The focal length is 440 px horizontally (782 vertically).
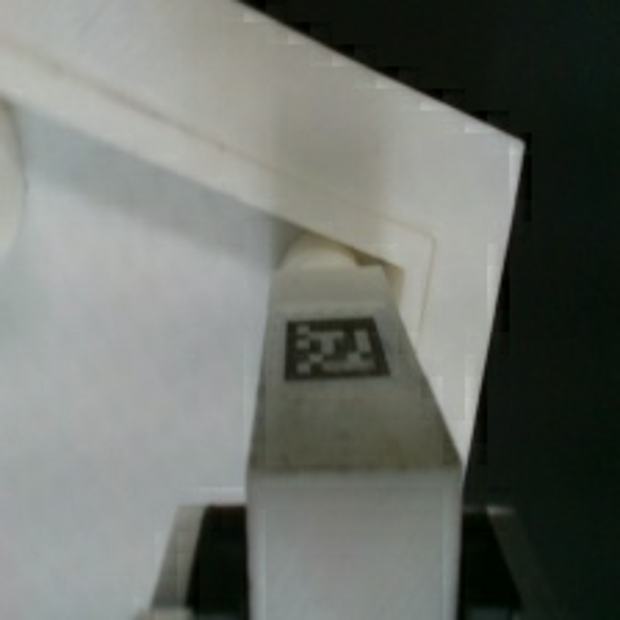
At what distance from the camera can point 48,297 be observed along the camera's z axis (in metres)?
0.14

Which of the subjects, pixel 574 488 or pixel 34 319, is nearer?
pixel 34 319

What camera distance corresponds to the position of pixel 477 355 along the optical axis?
13.0 centimetres

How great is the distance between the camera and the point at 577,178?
15.2cm

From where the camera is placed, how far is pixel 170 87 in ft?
0.37

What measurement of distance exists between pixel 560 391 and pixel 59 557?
187mm

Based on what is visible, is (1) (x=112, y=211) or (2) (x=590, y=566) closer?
(1) (x=112, y=211)

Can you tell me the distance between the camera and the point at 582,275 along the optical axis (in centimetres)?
15.8

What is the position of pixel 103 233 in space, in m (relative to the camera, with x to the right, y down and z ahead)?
(-0.069, -0.013, 0.143)

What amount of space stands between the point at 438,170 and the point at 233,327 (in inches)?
2.87

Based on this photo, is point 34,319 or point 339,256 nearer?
point 339,256

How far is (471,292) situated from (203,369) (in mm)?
89

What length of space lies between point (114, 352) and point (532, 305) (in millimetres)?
147

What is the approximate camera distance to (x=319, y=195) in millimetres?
120

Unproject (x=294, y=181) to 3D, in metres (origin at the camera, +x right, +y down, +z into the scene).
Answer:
(-0.005, -0.019, 0.119)

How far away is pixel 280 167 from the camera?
0.12 metres

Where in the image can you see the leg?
(347, 416)

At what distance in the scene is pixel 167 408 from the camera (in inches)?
6.02
